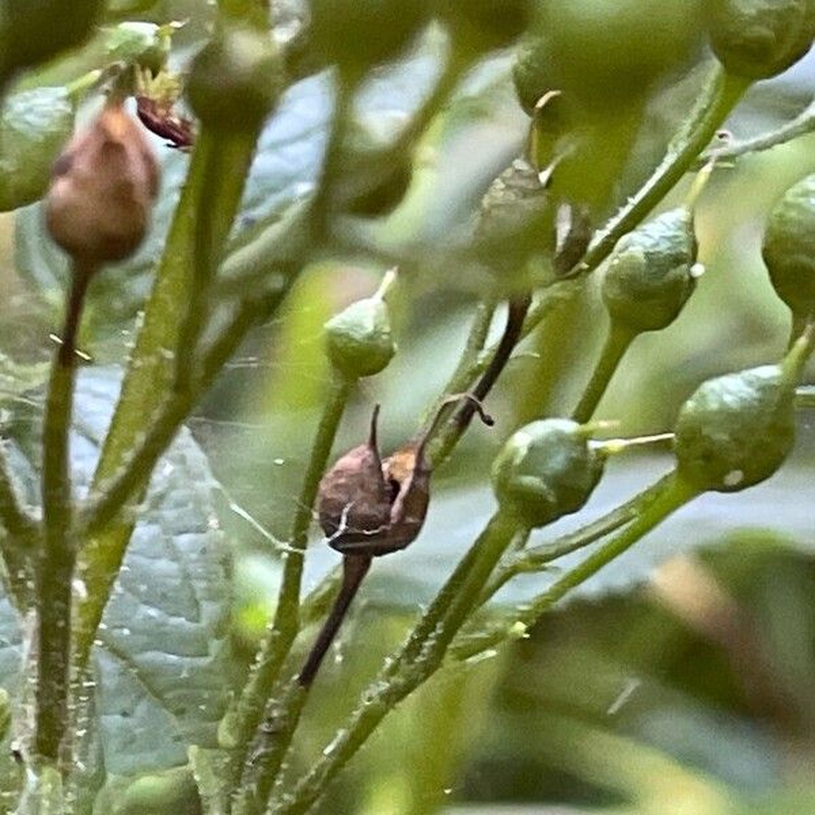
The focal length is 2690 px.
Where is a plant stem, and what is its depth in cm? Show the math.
Position in the image: (154, 374)
Edge pixels: (80, 663), (223, 141)
Apparent size = √((223 - 80)² + (663 - 141)²) = 541 px
Actual size ≈ 2.9 cm
Depth = focal length × actual size / apparent size = 2690 × 2.9 / 541 = 14.4 cm
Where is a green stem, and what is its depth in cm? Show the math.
Position in the image: (59, 537)
Edge pixels: (50, 761), (75, 264)
Apparent size = √((75 - 50)² + (761 - 264)²) = 498 px
Actual size ≈ 2.4 cm
Depth = focal length × actual size / apparent size = 2690 × 2.4 / 498 = 13.0 cm
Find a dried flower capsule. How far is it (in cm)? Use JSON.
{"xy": [103, 190], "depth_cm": 11.5}
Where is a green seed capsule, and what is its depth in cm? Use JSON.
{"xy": [736, 429], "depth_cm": 14.4}
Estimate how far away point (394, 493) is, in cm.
14.8
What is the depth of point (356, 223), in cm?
12.0
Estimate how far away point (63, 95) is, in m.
0.15
